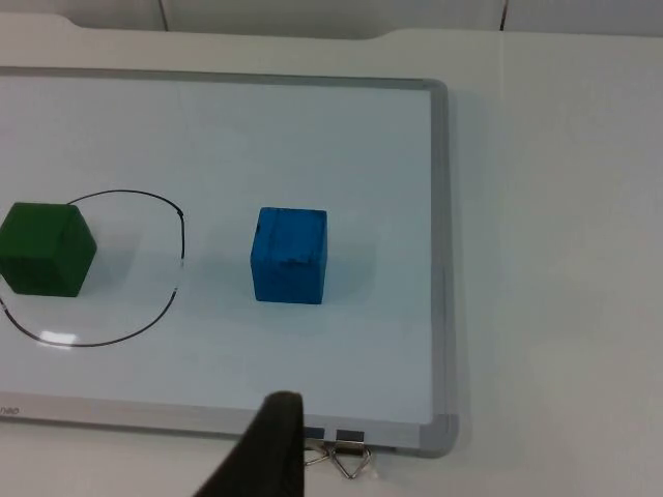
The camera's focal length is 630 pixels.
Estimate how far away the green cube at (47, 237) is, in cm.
45.7
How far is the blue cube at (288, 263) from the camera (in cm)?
45.2
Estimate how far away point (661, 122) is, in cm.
57.4
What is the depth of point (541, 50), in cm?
65.5
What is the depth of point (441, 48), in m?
0.666
